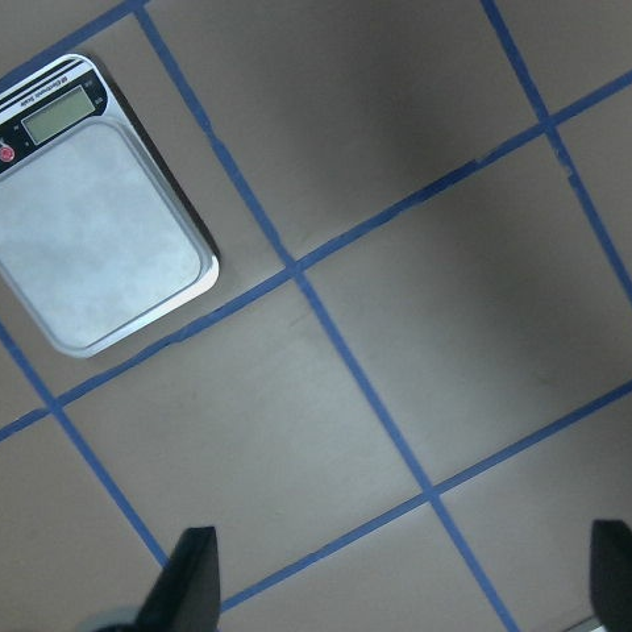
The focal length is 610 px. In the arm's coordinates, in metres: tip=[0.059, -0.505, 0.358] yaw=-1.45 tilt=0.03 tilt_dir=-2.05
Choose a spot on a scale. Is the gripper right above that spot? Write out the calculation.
Scale: pixel (75, 207)
Going straight down, the gripper lands at: (358, 329)
Error right in the picture ≈ -0.213 m
Error up in the picture ≈ 0.104 m
Picture right, in the arm's axes = (cos(yaw), sin(yaw)) = (cos(-1.45), sin(-1.45)) = (0.121, -0.993)
Picture up, in the arm's axes = (-sin(yaw), cos(yaw)) = (0.993, 0.121)
Move = error right × picture right + error up × picture up = -0.213 × (0.121, -0.993) + 0.104 × (0.993, 0.121) = (0.077, 0.224) m
Goal = tip + move = (0.059, -0.505) + (0.077, 0.224) = (0.136, -0.281) m
Distance to move = √(0.077² + 0.224²) = 0.237 m
Lined up (within 0.02 m)? 0.237 ≥ 0.02, so no
